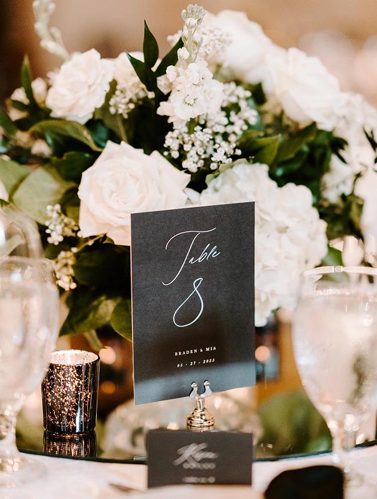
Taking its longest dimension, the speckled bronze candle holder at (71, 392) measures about 8 centimeters.
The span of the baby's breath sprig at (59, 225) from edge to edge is 4 centimeters.
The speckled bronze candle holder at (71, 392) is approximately 5 centimeters in width.
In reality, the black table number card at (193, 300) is 11 centimeters wide.
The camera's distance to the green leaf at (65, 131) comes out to 103 centimeters.
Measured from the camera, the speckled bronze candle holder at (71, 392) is 90 centimeters away.
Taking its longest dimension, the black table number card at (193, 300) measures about 17 centimeters.
